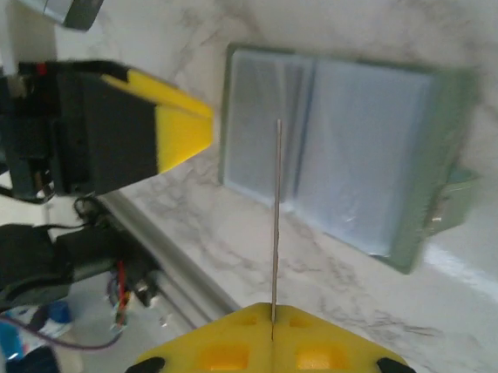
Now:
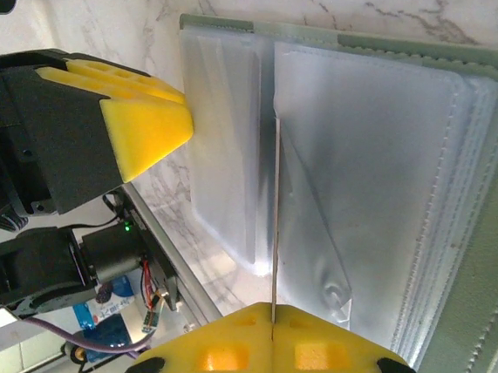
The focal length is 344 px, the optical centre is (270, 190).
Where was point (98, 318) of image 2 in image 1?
[29, 347]
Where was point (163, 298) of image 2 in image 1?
[136, 296]
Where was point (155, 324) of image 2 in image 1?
[126, 323]
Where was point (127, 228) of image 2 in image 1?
[104, 230]
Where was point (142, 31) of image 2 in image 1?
[180, 52]
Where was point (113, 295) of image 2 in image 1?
[50, 321]
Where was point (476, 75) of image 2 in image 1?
[424, 74]
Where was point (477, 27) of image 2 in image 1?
[424, 54]
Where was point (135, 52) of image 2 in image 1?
[165, 67]
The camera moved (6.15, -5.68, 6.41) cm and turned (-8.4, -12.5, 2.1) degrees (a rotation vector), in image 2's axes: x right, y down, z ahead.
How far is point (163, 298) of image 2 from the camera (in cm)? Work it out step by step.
Match in image 1: (136, 296)
Lens distortion: small
With the camera's turn undone = (136, 296) rotated by (8.4, 12.5, -2.1) degrees = (223, 241)
Parallax in x = 223 - 163 = 60 px
Pixels from centre = 223 - 270 = -47 px
Depth = (focal length · move right - pixels from centre · move ahead) / parallax = (344 · 6.15 - (-47) · 6.41) / 60 = (2115.6 - (-301.27)) / 60 = 2416.87 / 60 = 40.3 cm
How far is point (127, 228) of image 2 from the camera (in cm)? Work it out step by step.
Match in image 1: (104, 230)
Lens distortion: small
With the camera's turn undone = (104, 230) rotated by (8.4, 12.5, -2.1) degrees = (190, 182)
Parallax in x = 190 - 127 = 63 px
Pixels from centre = 190 - 270 = -80 px
Depth = (focal length · move right - pixels from centre · move ahead) / parallax = (344 · 6.15 - (-80) · 6.41) / 63 = (2115.6 - (-512.8)) / 63 = 2628.4 / 63 = 41.7 cm
